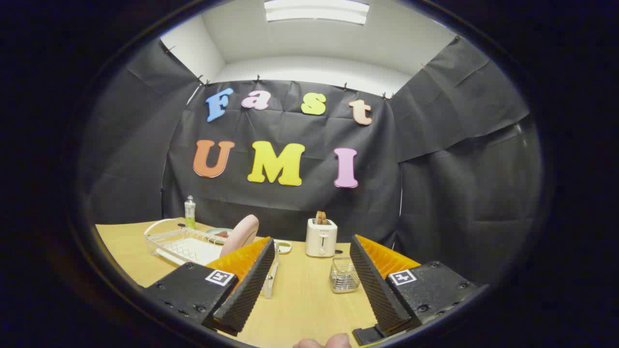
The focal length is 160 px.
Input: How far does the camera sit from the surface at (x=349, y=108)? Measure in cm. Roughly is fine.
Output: 115 cm.
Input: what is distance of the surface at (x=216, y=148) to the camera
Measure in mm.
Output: 938 mm.
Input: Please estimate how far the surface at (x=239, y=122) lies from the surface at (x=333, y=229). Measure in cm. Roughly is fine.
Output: 103 cm.
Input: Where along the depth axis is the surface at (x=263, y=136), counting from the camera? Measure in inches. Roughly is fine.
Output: 40 in.
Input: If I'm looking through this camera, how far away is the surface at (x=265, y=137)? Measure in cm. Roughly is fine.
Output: 101 cm.
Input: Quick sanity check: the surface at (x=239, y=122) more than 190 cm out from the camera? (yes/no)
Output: No.
